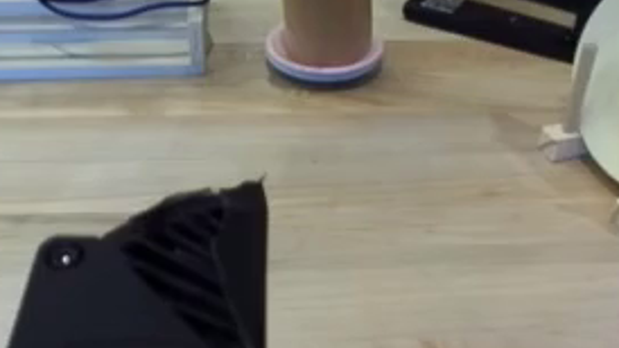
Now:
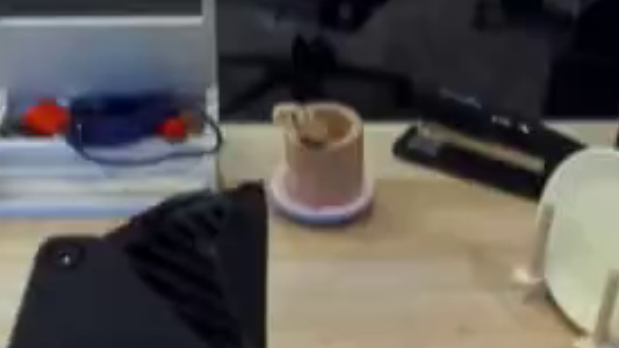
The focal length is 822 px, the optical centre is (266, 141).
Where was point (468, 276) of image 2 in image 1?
[492, 138]
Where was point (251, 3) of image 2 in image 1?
out of view
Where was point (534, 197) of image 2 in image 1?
[564, 53]
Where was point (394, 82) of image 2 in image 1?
out of view
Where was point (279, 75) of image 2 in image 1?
out of view
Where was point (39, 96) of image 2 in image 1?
out of view
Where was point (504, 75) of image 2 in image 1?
out of view
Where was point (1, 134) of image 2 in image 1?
out of view
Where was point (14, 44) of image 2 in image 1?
out of view
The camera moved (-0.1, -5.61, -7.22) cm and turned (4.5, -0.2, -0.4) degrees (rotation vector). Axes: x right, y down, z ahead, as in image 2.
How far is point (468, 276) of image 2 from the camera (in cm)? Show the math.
In image 1: (492, 138)
Lens distortion: small
Corrected for the turn = (492, 138) rotated by (-4.5, 0.2, 0.4) degrees = (496, 204)
Disparity in y = 204 - 276 = -72 px
Pixels from centre = 204 - 141 = 63 px
Depth = (focal length * move down - pixels from centre * move ahead) / disparity = (822 * (-5.61) - 63 * (-7.22)) / (-72) = (-4611.42 - (-454.86)) / (-72) = -4156.56 / (-72) = 57.7 cm
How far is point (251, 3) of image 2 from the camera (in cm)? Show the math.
In image 1: out of view, so can't triangulate
Depth: about 213.0 cm
